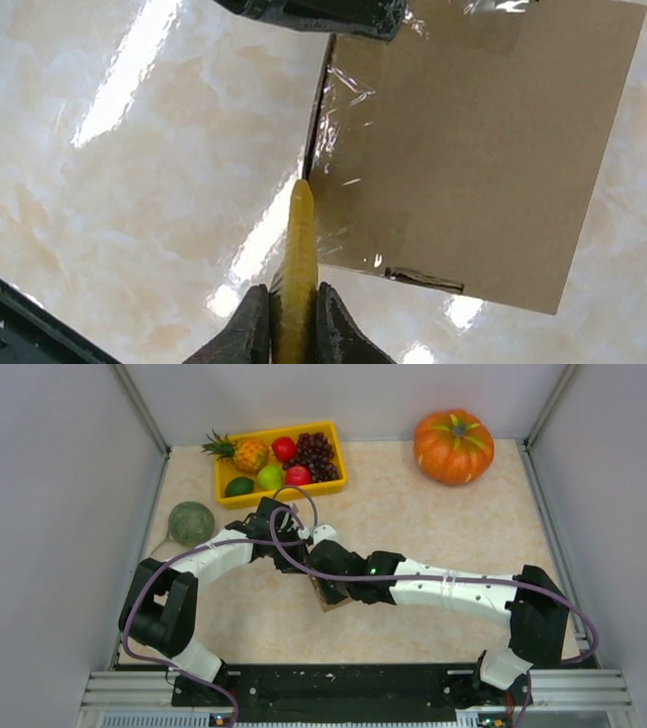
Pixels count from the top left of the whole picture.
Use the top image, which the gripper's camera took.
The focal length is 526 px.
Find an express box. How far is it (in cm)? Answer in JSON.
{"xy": [486, 142], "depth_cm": 18.5}
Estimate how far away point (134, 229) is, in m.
0.273
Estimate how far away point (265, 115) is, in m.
0.253
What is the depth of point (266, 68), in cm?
24.9
